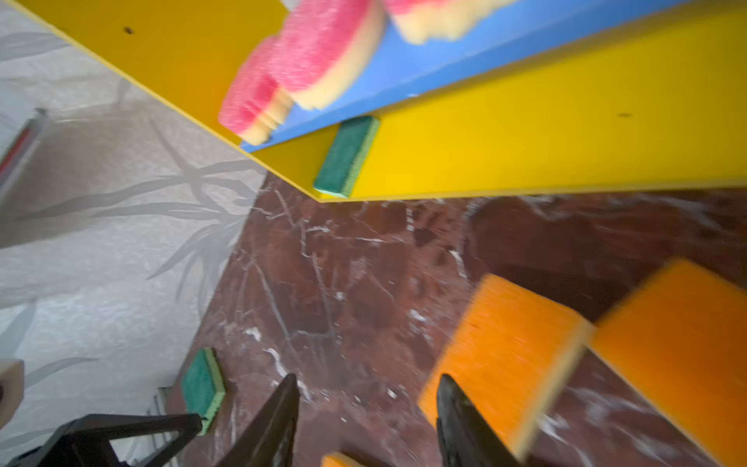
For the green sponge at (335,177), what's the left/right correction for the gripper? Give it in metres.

It's 0.035 m left.

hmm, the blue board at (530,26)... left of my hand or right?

From what I can see, right.

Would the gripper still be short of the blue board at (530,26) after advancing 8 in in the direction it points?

No.

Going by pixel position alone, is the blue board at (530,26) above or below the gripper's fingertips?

In the photo, the blue board at (530,26) is above the gripper's fingertips.

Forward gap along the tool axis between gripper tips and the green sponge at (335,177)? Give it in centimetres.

30.6 cm forward.

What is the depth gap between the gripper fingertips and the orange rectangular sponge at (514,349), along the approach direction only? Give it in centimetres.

The orange rectangular sponge at (514,349) is 6.5 cm ahead.

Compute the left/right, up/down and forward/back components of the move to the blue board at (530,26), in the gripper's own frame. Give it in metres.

The fingertips will meet the blue board at (530,26) after a gripper-frame move of 0.077 m right, 0.113 m up and 0.083 m forward.

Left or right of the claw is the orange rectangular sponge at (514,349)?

Looks like right.

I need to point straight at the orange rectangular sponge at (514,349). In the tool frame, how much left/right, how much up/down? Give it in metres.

The in-plane displacement from the gripper axis to the orange rectangular sponge at (514,349) amounts to 0.105 m right and 0.059 m down.

